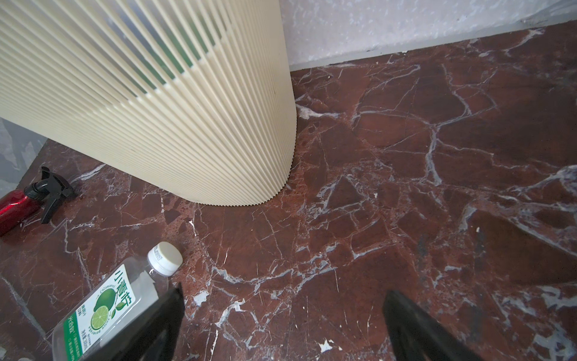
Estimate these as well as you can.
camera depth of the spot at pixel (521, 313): 181 millimeters
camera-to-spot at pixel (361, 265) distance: 227 millimeters
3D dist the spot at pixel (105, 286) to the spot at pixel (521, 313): 441 millimeters
